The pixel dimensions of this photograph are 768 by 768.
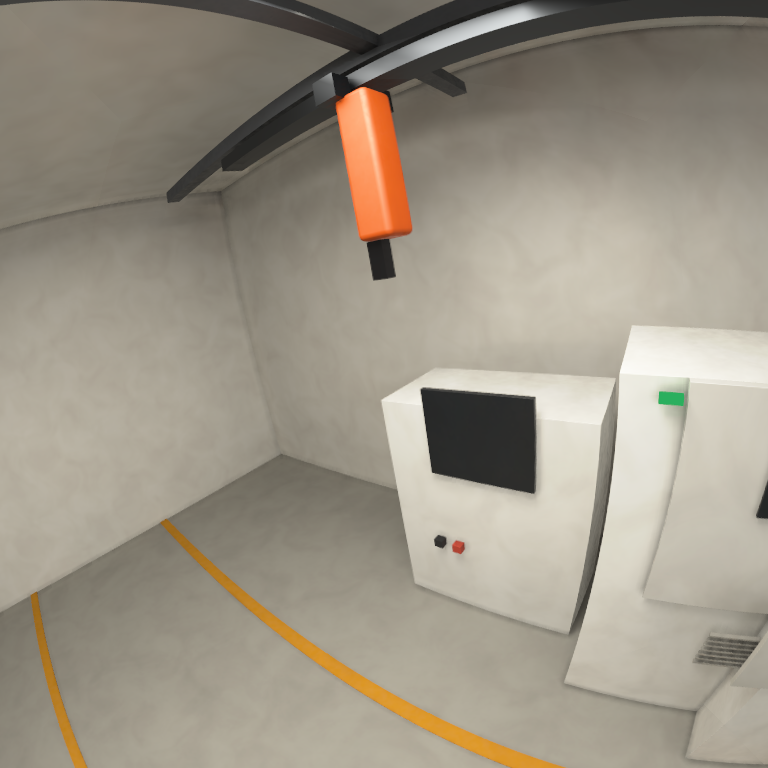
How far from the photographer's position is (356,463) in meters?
4.223

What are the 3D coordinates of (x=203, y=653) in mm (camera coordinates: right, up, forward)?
(-1302, -1944, 2123)

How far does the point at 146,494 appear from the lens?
3.724 meters

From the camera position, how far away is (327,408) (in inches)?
165.47

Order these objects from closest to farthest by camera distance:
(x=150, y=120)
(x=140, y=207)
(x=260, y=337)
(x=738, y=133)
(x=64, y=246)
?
(x=738, y=133)
(x=150, y=120)
(x=64, y=246)
(x=140, y=207)
(x=260, y=337)

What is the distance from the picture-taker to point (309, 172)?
3212mm

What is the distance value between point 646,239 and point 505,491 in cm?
167.9

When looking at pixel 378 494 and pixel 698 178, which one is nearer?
pixel 698 178

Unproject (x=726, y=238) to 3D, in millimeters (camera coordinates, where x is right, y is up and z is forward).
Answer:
(1944, 826, 1489)

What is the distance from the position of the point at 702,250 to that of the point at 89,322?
16.656 feet

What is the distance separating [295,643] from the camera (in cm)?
221.4

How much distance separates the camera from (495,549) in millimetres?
2047

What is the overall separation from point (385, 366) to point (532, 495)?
6.448ft

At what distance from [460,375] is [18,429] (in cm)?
407.1

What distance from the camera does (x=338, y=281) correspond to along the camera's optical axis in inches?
136.29

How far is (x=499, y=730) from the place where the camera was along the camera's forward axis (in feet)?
4.635

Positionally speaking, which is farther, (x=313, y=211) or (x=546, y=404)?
(x=313, y=211)

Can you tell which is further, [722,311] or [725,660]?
[722,311]

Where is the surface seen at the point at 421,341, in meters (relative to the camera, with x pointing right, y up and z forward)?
(0.303, 0.344, 3.125)

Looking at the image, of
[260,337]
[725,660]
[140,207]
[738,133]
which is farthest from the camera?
[260,337]

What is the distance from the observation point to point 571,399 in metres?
1.741

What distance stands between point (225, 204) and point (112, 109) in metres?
2.764

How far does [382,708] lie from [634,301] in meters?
2.833
